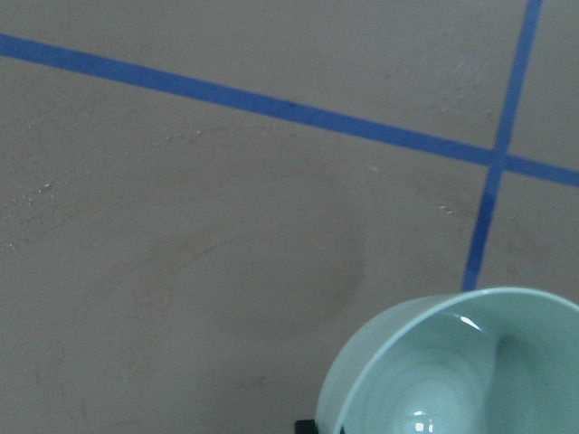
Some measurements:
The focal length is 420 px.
distance point 195,291 to point 128,405 (inches): 3
depth at point 270,381 (inches): 10
Distance (point 270,381, point 545,363) (inches): 6
